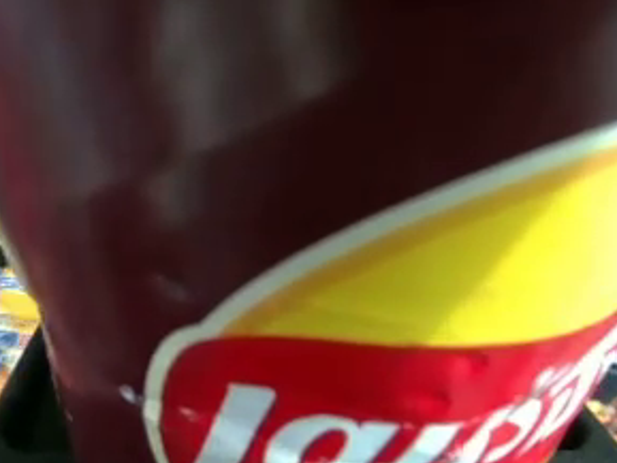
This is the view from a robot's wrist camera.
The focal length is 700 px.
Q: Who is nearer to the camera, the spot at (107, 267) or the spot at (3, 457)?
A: spot at (107, 267)
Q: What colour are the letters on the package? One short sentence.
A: The letters are white.
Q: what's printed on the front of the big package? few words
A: a curved brand logo with lettering
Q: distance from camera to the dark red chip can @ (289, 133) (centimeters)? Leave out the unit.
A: 4.0
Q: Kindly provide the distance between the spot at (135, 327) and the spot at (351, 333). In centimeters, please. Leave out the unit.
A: 1.6
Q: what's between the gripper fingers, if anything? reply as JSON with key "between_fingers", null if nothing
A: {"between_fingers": "dark red package with a yellow and red logo"}
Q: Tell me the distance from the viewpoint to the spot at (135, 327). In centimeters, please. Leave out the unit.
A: 5.1
